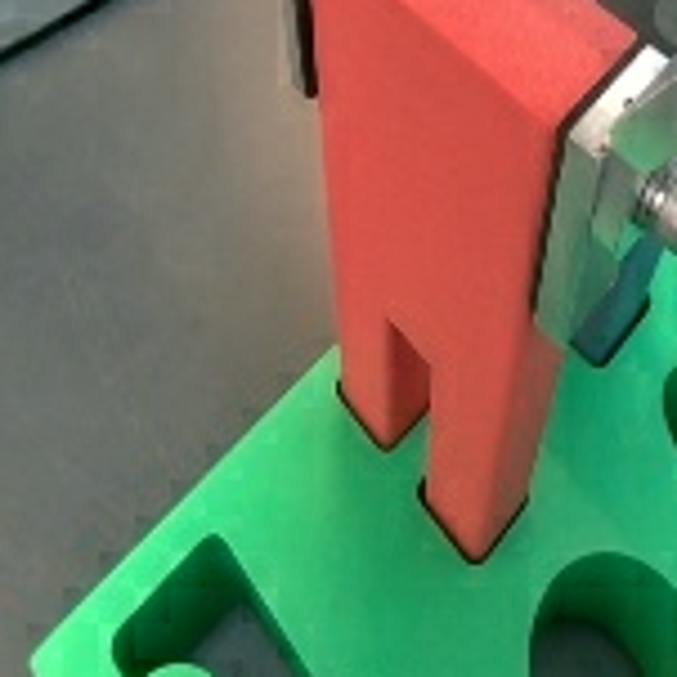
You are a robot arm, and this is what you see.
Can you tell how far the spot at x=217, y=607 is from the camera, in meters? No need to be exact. 0.25
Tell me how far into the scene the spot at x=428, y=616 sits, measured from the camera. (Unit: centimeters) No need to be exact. 20
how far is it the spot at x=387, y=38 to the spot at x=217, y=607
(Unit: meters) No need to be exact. 0.17
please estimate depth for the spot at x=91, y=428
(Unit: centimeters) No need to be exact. 29
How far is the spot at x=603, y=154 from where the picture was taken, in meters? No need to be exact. 0.10
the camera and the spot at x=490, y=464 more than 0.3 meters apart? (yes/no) No
